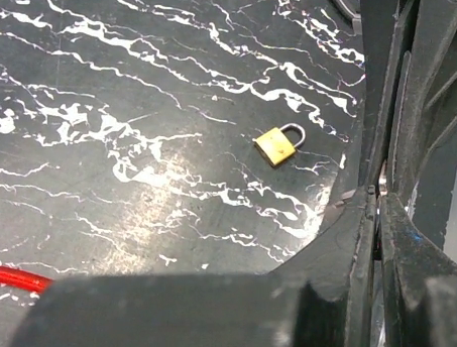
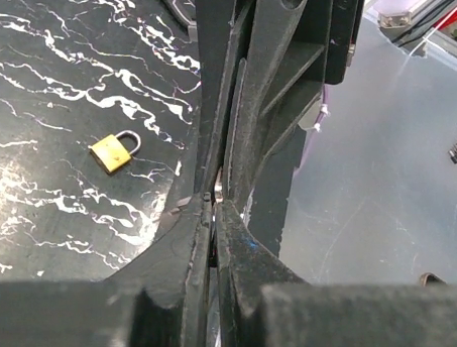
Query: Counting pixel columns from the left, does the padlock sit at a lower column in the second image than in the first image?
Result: yes
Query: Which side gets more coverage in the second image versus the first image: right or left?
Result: right
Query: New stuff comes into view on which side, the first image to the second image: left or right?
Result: right
